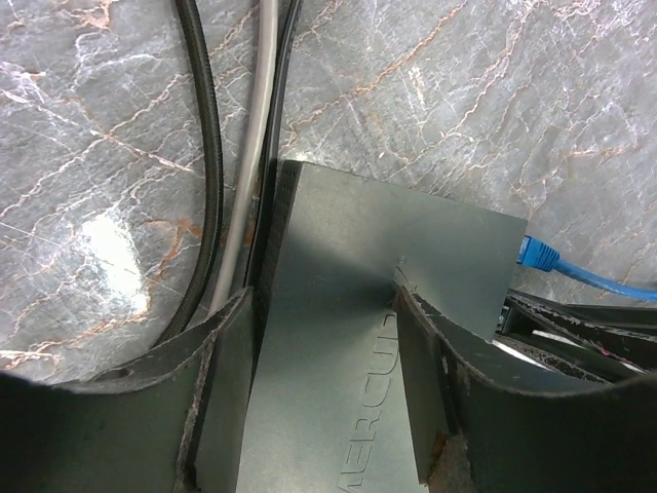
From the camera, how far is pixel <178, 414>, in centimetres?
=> Roughly 6.8 cm
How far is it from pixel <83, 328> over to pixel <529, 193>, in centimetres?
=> Roughly 19.8 cm
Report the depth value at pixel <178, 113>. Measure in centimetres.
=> Roughly 13.5 cm
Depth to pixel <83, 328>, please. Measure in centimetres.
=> Roughly 13.9 cm
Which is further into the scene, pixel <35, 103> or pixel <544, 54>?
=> Pixel <544, 54>
